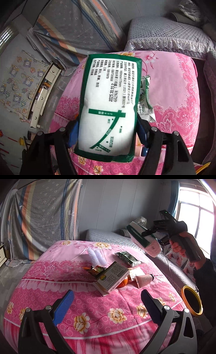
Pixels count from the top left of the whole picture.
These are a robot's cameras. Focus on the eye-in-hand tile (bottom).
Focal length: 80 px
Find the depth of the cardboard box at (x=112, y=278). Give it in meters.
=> In this image, the depth of the cardboard box at (x=112, y=278) is roughly 0.252 m.
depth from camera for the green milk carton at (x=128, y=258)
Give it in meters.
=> The distance between the lens and the green milk carton at (x=128, y=258) is 0.409 m.
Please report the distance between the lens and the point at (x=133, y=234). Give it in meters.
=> The range from the camera to the point at (x=133, y=234) is 0.290 m.
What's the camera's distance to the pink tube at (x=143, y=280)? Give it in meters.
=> From the lens, the pink tube at (x=143, y=280) is about 0.309 m away.
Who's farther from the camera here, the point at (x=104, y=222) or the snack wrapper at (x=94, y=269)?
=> Given the point at (x=104, y=222) and the snack wrapper at (x=94, y=269), the farther one from the lens is the point at (x=104, y=222).
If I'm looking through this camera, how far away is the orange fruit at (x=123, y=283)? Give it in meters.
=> The picture puts the orange fruit at (x=123, y=283) at a depth of 0.281 m.
